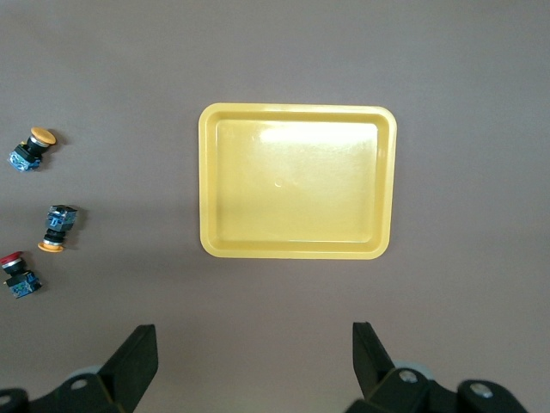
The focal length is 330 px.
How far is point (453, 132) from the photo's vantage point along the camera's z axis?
1.907ft

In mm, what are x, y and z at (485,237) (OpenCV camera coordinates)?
(383, 54, 607)

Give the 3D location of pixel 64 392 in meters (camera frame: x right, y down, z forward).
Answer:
(-0.065, 0.056, 0.100)

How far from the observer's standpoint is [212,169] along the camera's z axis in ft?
1.913

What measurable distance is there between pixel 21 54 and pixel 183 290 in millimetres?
495

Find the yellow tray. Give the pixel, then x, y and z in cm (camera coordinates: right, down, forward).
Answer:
[296,181], at (3.5, -4.8, 59.5)

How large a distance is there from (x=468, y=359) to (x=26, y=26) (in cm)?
100.1

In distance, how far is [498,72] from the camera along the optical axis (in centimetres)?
56.7

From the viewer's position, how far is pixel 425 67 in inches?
22.29

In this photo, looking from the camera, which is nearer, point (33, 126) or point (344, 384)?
point (33, 126)

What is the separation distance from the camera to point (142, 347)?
133 millimetres

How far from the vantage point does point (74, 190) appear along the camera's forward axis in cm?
59.7

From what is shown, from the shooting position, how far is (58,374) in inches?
25.44

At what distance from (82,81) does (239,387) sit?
63.4 cm

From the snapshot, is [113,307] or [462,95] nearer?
[462,95]

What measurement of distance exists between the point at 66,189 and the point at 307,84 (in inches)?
18.46

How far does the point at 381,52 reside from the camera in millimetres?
563
